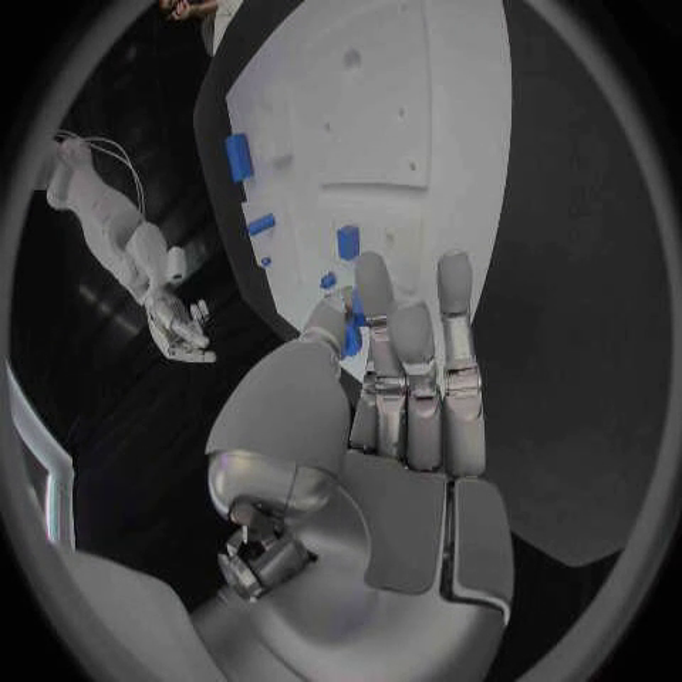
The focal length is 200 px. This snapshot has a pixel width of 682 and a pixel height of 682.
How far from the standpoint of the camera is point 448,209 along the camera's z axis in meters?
0.106

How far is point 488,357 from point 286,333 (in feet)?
1.443

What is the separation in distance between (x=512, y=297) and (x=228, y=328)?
135.0 cm

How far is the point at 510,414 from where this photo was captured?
0.135 m

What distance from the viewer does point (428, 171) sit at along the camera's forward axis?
0.326 ft

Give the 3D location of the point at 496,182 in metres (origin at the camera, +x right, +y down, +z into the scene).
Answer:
(0.089, -0.074, 0.076)

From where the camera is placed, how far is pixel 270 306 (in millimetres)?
477

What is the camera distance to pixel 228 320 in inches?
46.31

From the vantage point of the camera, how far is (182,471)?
2.095 feet

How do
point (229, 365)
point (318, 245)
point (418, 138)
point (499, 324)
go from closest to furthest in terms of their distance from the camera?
point (418, 138) < point (499, 324) < point (318, 245) < point (229, 365)

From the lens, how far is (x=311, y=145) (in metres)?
0.148

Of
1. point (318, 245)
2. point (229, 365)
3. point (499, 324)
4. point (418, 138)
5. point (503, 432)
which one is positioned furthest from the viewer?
point (229, 365)

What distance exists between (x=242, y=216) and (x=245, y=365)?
31.82 inches

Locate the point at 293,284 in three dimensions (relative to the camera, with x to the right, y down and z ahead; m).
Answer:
(-0.085, -0.075, 0.313)

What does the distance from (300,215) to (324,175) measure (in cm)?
6.9

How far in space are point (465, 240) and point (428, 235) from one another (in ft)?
0.091

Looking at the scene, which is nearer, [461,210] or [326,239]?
[461,210]

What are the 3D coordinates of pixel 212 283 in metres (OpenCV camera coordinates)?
(-0.874, -0.306, 1.090)

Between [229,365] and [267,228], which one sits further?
[229,365]

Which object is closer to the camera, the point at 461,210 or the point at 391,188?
the point at 461,210

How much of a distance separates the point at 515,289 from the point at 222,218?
2.129 ft

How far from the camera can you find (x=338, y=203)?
164 millimetres

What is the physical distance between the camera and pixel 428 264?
0.137 m
